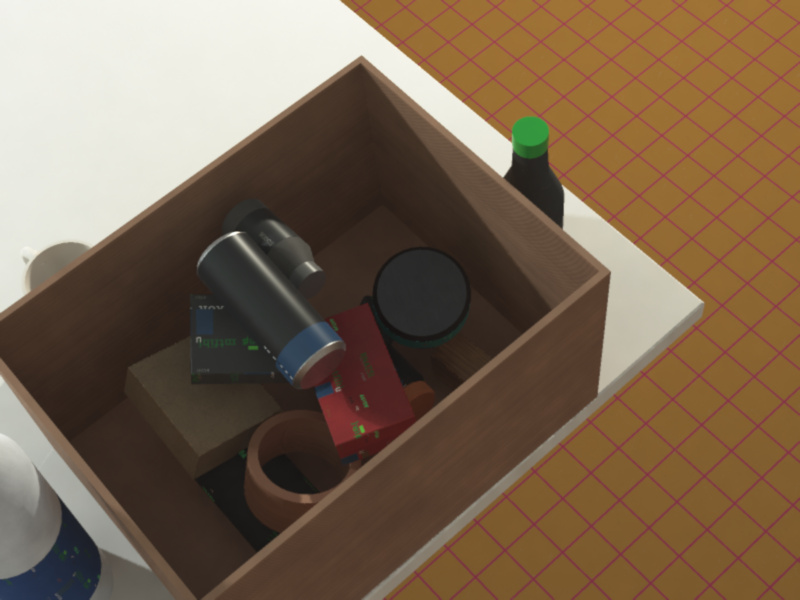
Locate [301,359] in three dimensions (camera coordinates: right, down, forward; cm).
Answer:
(-7.6, 4.6, 105.4)

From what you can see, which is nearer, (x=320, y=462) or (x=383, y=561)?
(x=383, y=561)

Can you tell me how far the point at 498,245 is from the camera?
118.5 centimetres

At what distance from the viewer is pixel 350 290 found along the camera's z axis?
1.314 meters

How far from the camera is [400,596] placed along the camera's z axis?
1858 mm

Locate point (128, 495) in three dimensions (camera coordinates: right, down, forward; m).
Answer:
(-0.243, 0.175, 1.225)

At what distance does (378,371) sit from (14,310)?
292 millimetres

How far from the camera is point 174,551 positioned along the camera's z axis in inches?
47.06

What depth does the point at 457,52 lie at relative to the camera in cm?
232.4

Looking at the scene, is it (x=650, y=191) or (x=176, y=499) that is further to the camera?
(x=650, y=191)

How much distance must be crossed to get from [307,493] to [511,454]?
0.590 ft

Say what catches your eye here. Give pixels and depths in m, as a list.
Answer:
- can (271, 310): 1.068 m
- box (363, 390): 1.104 m

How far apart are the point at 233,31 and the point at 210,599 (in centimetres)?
74.4

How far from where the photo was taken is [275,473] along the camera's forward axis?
3.770ft

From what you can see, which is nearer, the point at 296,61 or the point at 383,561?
the point at 383,561

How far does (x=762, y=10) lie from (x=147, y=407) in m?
1.548

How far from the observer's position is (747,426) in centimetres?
194.2

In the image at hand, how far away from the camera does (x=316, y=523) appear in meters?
0.981
